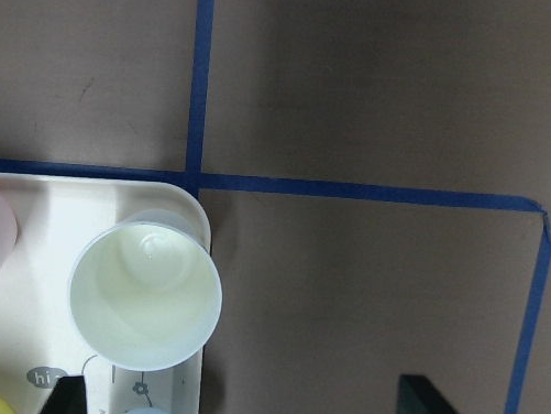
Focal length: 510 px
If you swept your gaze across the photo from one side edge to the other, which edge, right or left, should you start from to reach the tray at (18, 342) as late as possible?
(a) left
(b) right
(b) right

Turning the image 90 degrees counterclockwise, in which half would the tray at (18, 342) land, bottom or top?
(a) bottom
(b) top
(a) bottom

